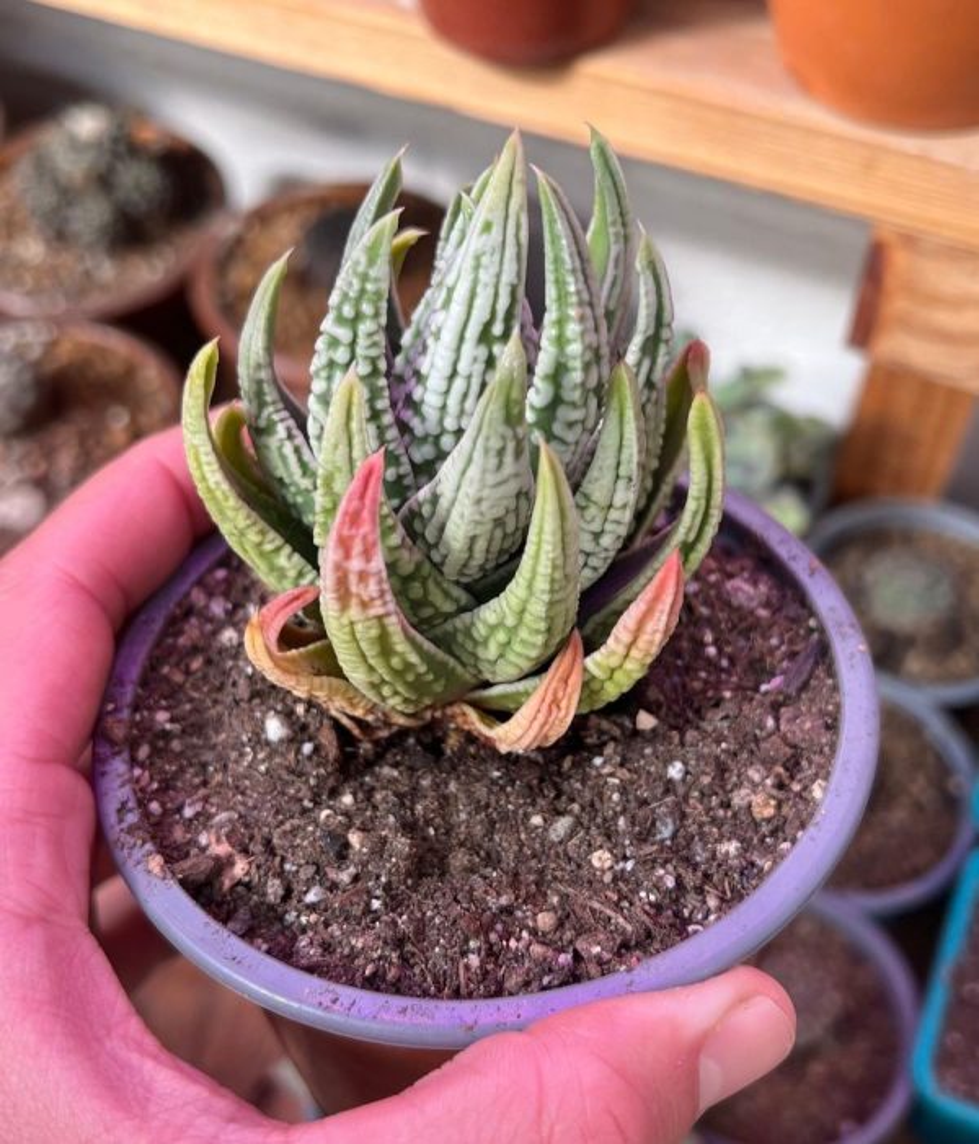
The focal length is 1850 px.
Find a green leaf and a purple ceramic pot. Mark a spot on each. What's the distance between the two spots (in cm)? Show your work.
Green leaf: at (467, 317), depth ≈ 22.2 cm
Purple ceramic pot: at (454, 1024), depth ≈ 22.2 cm
Gap in the image plane ≈ 8.5 cm
Depth gap = 22.2 − 22.2 = 0.0 cm
Straight-line distance = √(gap in the image plane² + depth gap²) = √(8.5² + 0.0²) = 8.5 cm
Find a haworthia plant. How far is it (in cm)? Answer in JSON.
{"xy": [472, 470], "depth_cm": 21.9}
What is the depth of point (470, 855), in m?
0.244
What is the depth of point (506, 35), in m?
0.332
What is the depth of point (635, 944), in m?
0.233
